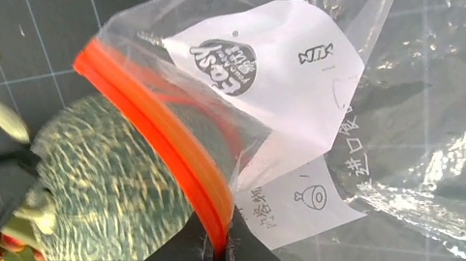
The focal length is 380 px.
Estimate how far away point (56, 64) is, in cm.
47.4
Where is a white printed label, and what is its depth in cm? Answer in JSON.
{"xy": [279, 61], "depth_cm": 28.6}
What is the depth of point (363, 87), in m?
0.317
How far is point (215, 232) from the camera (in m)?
0.101
